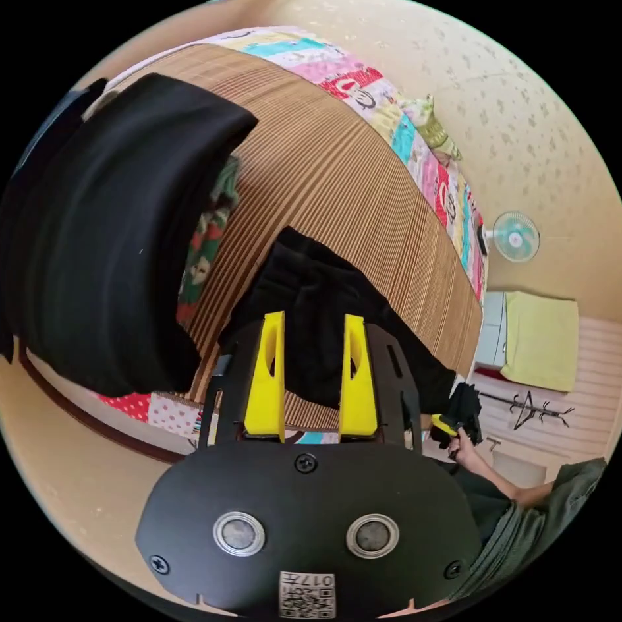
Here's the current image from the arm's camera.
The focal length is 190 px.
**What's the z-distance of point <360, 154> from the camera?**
398mm

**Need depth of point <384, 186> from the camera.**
445mm

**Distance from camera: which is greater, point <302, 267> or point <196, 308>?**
point <302, 267>

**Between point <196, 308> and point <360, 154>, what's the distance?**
547mm

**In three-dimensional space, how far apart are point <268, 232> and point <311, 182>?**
152mm

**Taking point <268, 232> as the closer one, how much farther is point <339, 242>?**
74mm

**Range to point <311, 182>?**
333mm

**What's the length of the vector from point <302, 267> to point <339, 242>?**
112mm

